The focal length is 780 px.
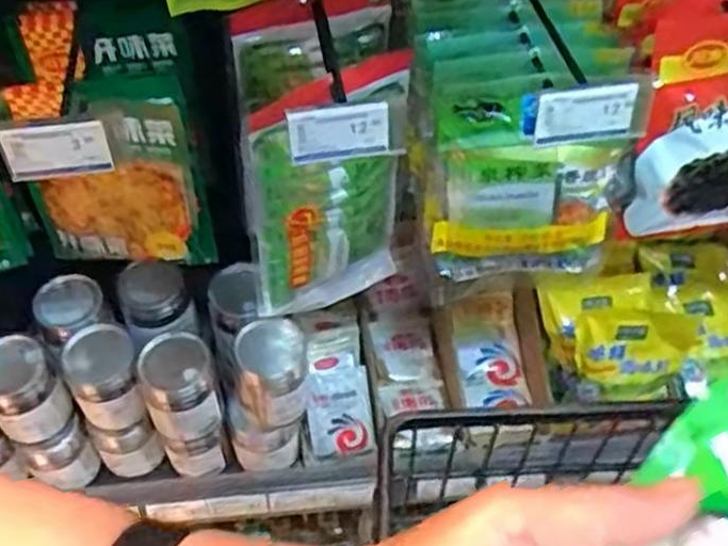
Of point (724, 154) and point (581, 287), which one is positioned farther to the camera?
point (581, 287)

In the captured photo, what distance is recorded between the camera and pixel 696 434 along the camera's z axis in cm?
25.5

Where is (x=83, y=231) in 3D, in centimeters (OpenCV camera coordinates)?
(-24.5, -3.6, 67.1)

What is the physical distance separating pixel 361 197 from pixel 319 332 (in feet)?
0.913

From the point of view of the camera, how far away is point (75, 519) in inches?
11.08

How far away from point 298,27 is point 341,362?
39.9cm

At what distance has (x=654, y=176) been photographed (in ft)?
2.293

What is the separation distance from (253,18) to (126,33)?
110 millimetres

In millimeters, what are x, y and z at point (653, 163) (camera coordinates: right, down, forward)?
(251, -95, 693)

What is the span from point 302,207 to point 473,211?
14.5 centimetres

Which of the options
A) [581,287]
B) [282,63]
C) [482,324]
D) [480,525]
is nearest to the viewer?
[480,525]

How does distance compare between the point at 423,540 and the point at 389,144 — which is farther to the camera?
the point at 389,144

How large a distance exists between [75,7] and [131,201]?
0.536ft

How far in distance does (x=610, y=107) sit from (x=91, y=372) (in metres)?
0.503

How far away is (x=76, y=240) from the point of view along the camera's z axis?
0.684m

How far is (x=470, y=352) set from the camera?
3.169ft

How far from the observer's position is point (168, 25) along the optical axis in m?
0.636

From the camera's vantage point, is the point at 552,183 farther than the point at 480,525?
Yes

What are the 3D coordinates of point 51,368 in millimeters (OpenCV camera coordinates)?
(-301, 92, 741)

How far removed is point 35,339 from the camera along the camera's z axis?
2.452 feet

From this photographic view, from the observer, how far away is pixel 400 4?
0.691 m

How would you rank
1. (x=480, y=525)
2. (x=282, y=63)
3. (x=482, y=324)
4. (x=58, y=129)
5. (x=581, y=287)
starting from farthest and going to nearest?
1. (x=482, y=324)
2. (x=581, y=287)
3. (x=282, y=63)
4. (x=58, y=129)
5. (x=480, y=525)

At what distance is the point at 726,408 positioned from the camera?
0.252m
